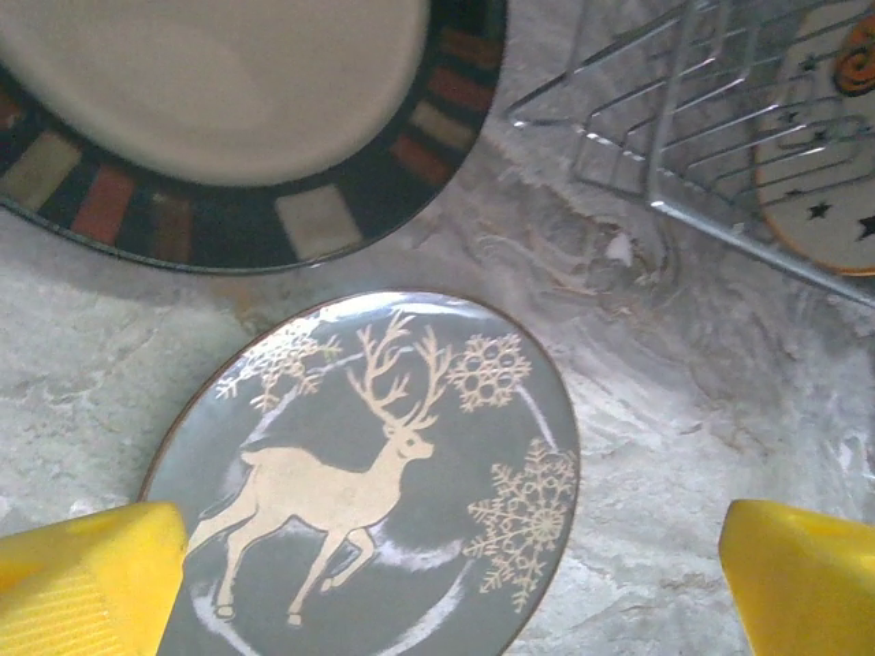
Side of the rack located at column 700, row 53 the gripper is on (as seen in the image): left
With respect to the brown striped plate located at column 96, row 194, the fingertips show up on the right side of the frame.
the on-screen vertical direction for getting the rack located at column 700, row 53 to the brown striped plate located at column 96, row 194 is down
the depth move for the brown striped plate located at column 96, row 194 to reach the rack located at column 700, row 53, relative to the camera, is farther
